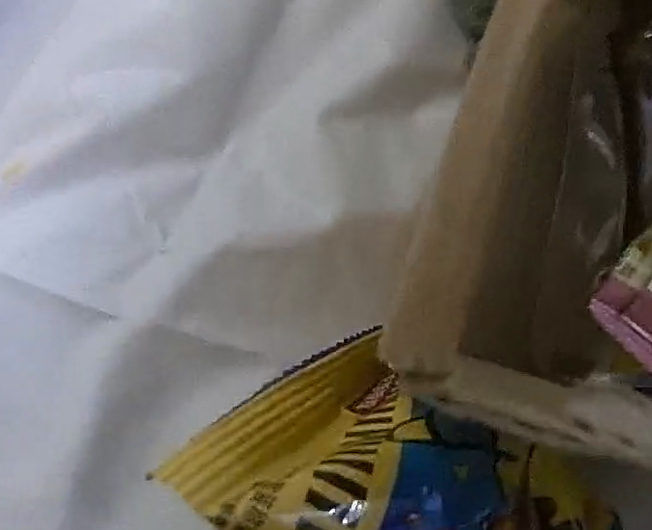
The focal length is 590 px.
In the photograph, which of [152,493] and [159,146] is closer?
[152,493]

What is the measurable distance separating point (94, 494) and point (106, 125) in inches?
3.81

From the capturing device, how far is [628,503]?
11.5 centimetres

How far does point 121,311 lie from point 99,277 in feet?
0.039

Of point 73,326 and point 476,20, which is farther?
point 476,20

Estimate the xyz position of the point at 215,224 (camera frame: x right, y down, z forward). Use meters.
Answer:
(-0.028, -0.011, 0.145)

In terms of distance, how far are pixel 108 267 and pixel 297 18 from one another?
89 millimetres

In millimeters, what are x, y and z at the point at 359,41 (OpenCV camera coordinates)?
(6, -66, 167)

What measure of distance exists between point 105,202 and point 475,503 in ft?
0.393

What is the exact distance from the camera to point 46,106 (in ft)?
0.543

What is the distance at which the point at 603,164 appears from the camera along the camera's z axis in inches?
5.00

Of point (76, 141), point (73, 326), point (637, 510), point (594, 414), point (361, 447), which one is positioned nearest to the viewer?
point (594, 414)

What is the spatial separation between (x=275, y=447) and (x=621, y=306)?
66 mm

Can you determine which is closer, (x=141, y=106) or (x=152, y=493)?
(x=152, y=493)

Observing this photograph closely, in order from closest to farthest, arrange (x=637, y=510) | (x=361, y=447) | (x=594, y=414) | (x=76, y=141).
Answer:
(x=594, y=414) < (x=361, y=447) < (x=637, y=510) < (x=76, y=141)

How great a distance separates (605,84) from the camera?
0.131m

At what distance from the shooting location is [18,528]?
121 mm

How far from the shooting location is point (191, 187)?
5.95 inches

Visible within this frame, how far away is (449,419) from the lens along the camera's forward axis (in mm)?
83

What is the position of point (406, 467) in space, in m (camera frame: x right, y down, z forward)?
(0.011, 0.028, 0.078)

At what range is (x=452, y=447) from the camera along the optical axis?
81 mm

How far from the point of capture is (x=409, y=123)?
155 millimetres

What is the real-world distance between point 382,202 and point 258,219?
1.19 inches
